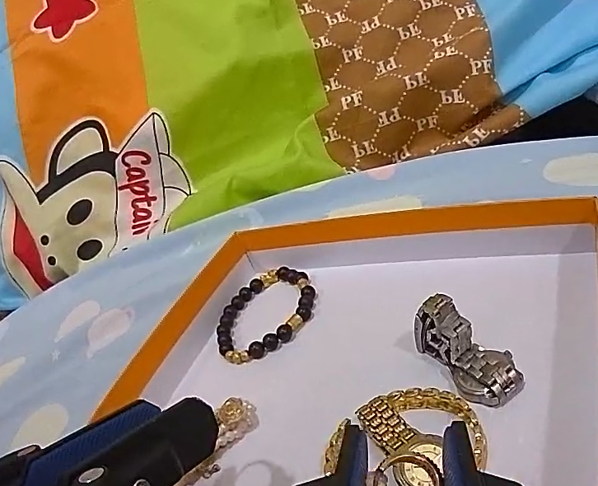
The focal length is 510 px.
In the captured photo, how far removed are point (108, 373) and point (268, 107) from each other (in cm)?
24.5

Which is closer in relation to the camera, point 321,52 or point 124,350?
point 124,350

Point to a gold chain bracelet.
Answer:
[469,414]

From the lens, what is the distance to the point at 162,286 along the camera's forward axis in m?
0.348

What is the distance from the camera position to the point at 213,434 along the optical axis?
14.5 centimetres

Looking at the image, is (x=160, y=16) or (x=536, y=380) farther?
(x=160, y=16)

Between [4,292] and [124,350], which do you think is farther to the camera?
[4,292]

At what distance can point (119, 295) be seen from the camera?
0.364 meters

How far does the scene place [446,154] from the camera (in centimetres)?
35.8

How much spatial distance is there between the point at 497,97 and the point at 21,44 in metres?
0.445

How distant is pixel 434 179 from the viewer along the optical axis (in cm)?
33.3

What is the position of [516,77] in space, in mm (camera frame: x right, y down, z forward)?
(157, -130, 347)

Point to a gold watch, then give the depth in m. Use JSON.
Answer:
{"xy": [416, 472], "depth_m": 0.150}

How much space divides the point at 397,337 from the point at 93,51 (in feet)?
1.292

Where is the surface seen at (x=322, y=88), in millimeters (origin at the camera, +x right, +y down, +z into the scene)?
(16, -129, 413)

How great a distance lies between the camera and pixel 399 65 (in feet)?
1.272

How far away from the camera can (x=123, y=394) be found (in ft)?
0.742

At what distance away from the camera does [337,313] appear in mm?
254

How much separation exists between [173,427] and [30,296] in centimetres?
42.3
